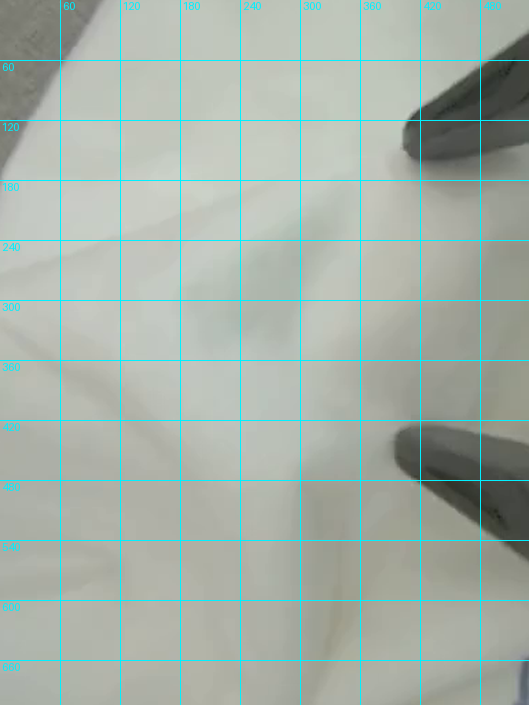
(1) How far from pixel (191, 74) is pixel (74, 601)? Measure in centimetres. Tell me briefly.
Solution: Just about 10.8 cm.
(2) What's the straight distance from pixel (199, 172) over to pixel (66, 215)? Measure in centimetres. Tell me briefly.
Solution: Close to 3.0 cm.
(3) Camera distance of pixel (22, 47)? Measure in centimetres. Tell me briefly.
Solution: 18.2 cm from the camera.
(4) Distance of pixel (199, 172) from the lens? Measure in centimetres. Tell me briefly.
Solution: I'd say 14.1 cm.
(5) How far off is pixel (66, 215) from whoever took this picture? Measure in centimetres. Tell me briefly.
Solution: 14.7 cm or so.
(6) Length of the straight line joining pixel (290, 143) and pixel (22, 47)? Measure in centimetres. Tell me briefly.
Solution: Close to 9.0 cm.
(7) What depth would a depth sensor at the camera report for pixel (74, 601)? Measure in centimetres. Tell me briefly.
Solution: That's 13.5 cm.
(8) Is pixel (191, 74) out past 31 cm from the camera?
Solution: no
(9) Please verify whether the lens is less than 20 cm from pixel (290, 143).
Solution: yes
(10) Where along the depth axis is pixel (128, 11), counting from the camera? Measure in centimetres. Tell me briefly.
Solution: Pixel (128, 11) sits about 14.8 cm away.
